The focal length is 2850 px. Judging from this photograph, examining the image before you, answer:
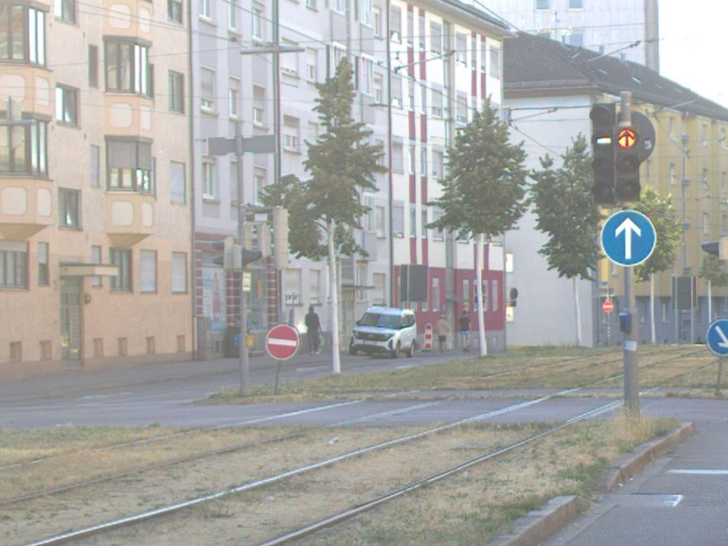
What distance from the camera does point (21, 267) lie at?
70.9 meters

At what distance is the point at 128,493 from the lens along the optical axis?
78.9ft

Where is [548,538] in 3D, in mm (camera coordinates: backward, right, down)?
(-17745, 1154, 1647)

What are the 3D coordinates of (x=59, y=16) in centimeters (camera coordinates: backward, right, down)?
(-7171, -758, -635)

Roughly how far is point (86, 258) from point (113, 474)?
5055cm

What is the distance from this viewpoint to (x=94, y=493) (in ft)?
77.8

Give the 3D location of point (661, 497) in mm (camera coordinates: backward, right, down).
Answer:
(-23706, 2479, 1859)

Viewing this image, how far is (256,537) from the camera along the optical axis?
743 inches

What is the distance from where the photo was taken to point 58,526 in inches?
790

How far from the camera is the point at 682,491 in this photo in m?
24.1

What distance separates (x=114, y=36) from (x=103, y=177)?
4160 millimetres

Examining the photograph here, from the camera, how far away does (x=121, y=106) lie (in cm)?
7967

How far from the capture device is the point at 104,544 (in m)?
18.2

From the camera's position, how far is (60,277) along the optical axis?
2914 inches
